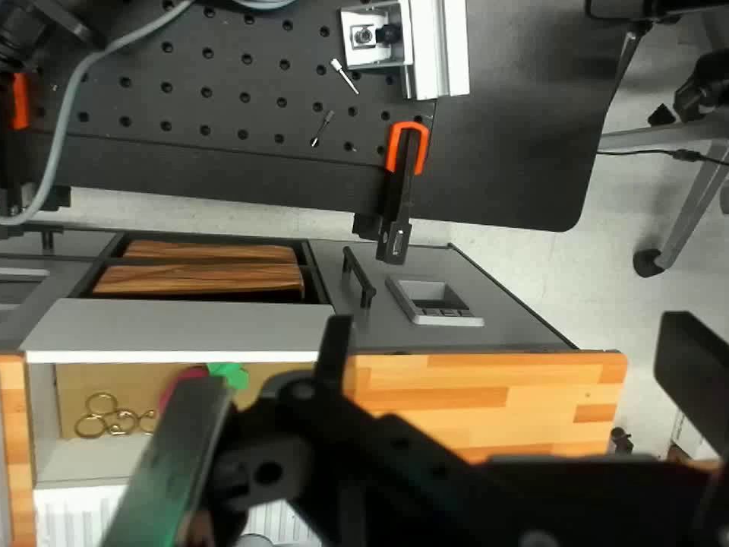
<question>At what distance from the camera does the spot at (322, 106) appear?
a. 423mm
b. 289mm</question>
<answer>a.</answer>
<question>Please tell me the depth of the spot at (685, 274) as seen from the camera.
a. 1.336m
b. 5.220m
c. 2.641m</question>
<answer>a.</answer>
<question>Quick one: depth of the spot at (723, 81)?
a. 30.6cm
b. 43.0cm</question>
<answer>b.</answer>
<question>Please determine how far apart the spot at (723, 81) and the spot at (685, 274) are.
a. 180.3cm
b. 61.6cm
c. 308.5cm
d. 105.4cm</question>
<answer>d.</answer>
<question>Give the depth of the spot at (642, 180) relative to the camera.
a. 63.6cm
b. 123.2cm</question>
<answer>b.</answer>
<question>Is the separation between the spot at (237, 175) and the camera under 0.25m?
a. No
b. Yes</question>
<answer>a.</answer>
